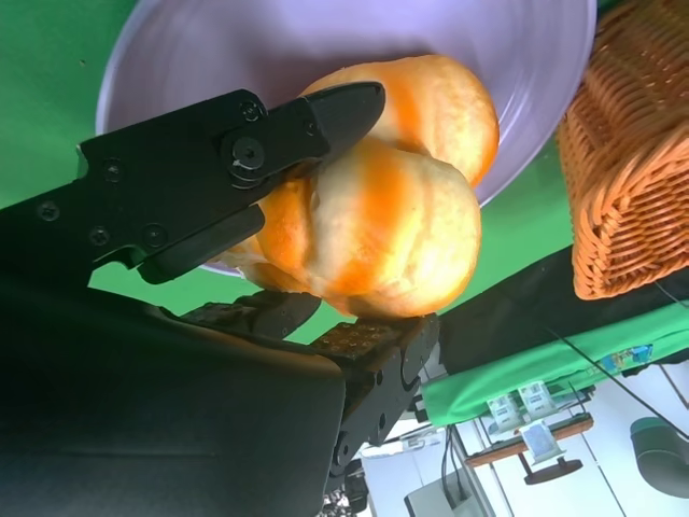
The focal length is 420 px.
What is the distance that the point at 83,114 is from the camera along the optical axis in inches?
5.85

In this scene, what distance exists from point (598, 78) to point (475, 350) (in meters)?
0.622

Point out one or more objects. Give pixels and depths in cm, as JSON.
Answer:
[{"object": "bread", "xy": [387, 205], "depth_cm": 10.0}, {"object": "plate", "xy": [269, 42], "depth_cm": 14.3}]

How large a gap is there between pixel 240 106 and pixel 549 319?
710 mm

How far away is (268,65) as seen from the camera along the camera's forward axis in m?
0.150

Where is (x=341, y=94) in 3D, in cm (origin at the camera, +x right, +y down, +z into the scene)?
(-0.2, -3.7, 9.5)

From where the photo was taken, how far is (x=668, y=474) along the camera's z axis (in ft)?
3.531

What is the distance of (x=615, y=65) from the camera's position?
0.159 metres

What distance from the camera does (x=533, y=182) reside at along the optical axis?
287 millimetres

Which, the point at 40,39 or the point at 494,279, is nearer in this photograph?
the point at 40,39

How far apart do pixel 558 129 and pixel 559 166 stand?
5.6 cm

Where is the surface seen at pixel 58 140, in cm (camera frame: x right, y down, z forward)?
(-10.8, -4.4, 15.4)

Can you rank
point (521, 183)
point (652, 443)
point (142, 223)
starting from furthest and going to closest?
point (652, 443) → point (521, 183) → point (142, 223)

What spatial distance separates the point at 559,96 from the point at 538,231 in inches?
7.84

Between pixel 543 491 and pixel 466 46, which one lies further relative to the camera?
pixel 543 491

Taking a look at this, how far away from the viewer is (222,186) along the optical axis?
0.078 meters

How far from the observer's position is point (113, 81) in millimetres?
125

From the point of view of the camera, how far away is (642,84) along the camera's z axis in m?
0.147
